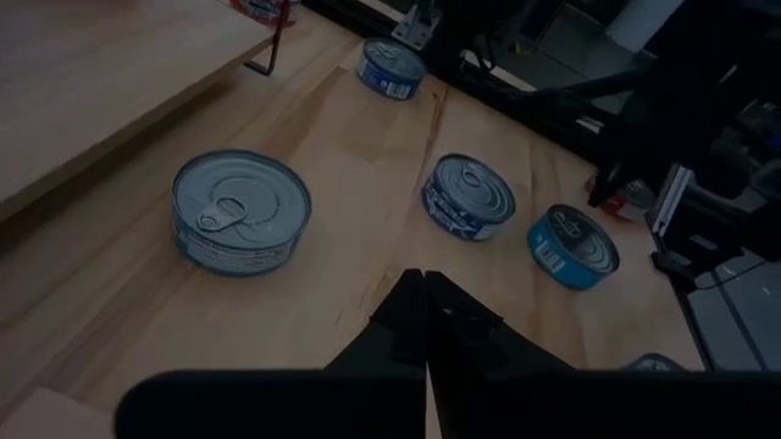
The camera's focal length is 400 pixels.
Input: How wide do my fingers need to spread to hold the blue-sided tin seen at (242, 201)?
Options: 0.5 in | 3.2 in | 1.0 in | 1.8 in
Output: 3.2 in
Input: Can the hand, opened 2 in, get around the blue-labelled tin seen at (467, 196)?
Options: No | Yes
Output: No
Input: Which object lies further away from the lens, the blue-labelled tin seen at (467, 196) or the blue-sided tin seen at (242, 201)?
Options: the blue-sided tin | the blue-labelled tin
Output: the blue-labelled tin
